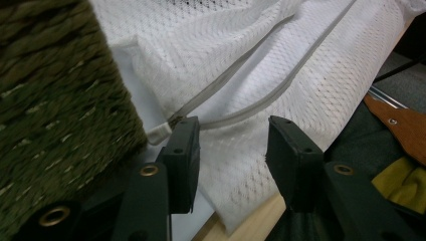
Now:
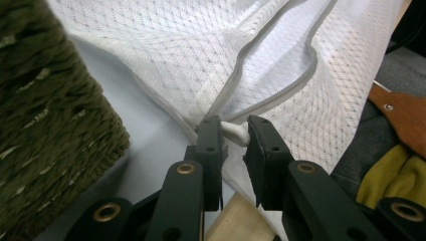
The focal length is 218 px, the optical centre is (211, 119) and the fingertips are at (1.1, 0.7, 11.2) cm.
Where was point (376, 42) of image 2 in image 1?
[367, 70]
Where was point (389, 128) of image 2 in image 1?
[393, 140]
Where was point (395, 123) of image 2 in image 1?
[399, 136]
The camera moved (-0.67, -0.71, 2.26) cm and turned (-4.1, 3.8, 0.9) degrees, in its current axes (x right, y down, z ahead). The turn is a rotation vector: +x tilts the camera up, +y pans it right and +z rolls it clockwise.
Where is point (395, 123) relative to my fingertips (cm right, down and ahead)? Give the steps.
Match in image 1: (399, 136)
Lens distortion: small
With the camera's turn undone = (399, 136) rotated by (4.1, -3.8, -0.9) degrees = (375, 117)
Shift in x = 375 - 395 = -20 px
Pixels from centre = 375 - 211 = 164 px
Depth = (focal length × move right - pixels from centre × move ahead) / shift = (218 × (-0.67) - 164 × 2.26) / (-20) = (-146.06 - 370.64) / (-20) = -516.7 / (-20) = 25.8 cm
Right of the camera ≈ 21.9 cm
Down from the camera ≈ 0.4 cm
Offset = (right, down, depth) - fingertips = (21.9, 0.4, 25.8) - (1.1, 0.7, 11.2) = (20.8, -0.3, 14.6) cm
Between the fingers? no
